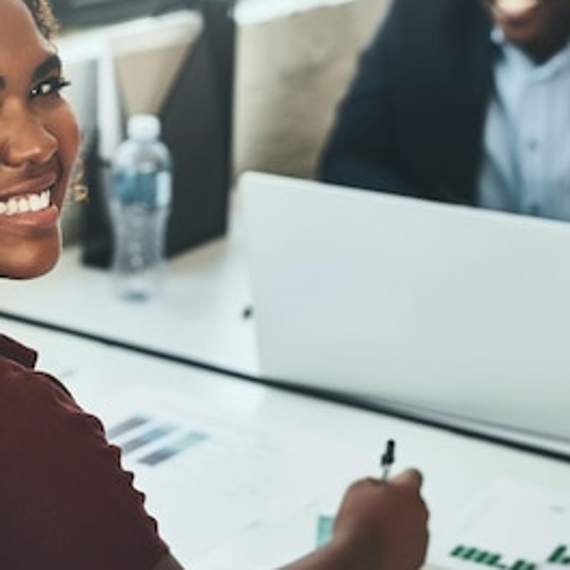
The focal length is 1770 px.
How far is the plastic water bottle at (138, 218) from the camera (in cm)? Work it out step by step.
Edge pixels: (138, 113), (138, 300)
Actual span ≈ 24.0 cm
Span in pixels = 300 - 113 = 187 px
Distance = focal length · actual span / span in pixels = 1770 · 24.0 / 187 = 227.2 cm
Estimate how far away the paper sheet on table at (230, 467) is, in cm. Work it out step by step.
Edge pixels: (93, 410), (344, 486)
Actual span ≈ 25.4 cm
Span in pixels = √((344 - 93)² + (486 - 410)²) = 262 px
Distance = focal length · actual span / span in pixels = 1770 · 25.4 / 262 = 171.6 cm
